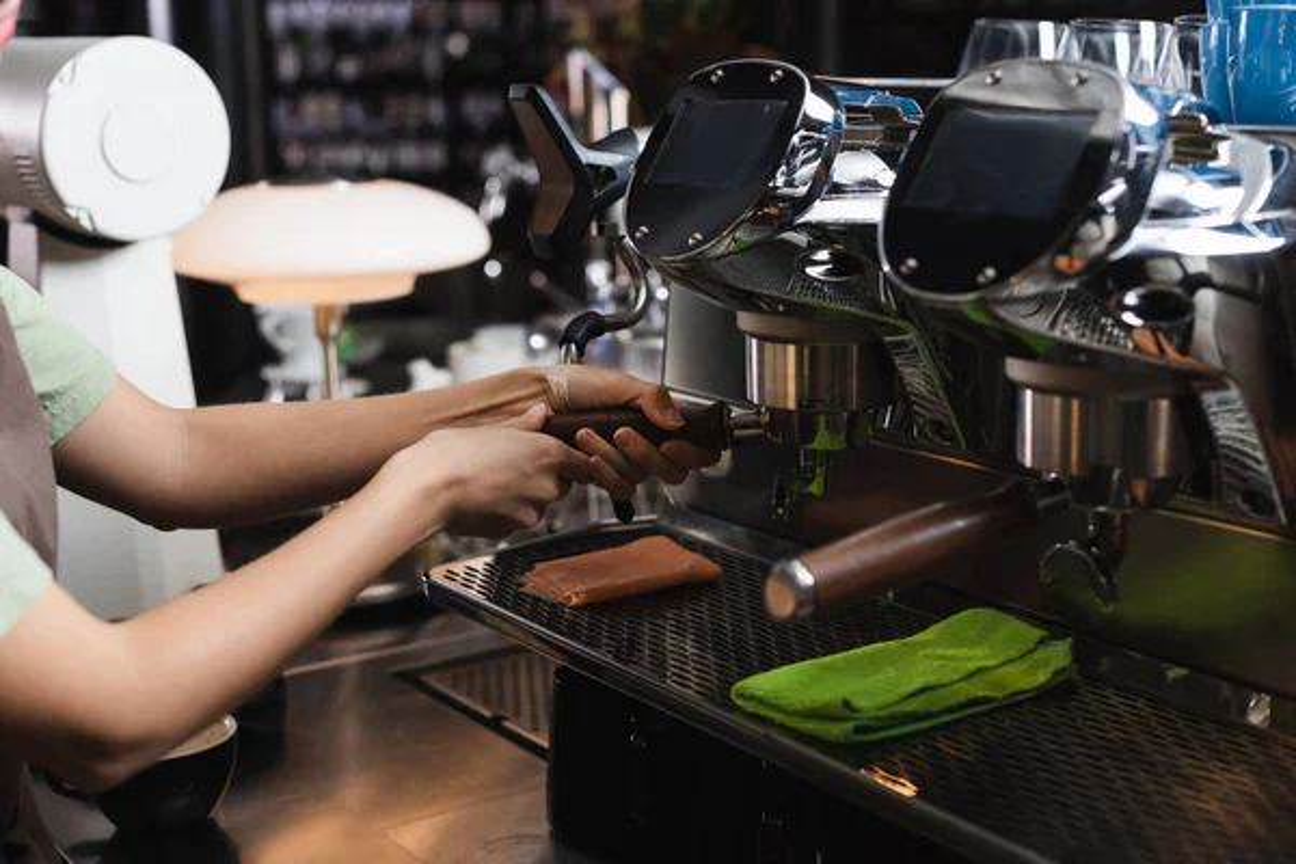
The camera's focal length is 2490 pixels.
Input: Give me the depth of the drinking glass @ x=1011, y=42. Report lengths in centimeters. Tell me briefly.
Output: The camera is 182 centimetres from the drinking glass @ x=1011, y=42.
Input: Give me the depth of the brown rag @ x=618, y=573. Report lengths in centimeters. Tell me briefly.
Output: The camera is 166 centimetres from the brown rag @ x=618, y=573.
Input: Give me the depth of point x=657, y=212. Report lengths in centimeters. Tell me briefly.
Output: The camera is 146 centimetres from point x=657, y=212.
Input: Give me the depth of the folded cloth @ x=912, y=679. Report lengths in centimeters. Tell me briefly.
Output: The camera is 147 centimetres from the folded cloth @ x=912, y=679.
